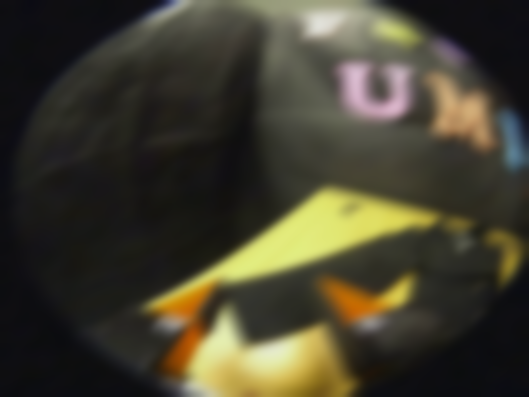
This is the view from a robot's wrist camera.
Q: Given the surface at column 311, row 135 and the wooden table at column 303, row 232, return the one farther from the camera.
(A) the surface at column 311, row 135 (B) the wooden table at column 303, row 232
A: A
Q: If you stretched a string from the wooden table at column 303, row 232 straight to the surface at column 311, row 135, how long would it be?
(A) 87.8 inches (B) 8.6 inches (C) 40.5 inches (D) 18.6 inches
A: D
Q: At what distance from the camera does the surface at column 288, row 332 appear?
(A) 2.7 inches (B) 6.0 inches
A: B
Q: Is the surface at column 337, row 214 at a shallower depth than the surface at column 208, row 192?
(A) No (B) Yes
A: B
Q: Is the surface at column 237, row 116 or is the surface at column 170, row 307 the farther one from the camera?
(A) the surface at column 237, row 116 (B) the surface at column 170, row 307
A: A
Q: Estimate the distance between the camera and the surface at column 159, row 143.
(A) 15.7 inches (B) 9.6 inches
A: A
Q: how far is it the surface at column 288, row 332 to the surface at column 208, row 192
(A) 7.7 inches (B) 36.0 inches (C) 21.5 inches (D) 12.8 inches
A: C
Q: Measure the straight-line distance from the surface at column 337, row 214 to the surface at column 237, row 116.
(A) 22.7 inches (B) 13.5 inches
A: A
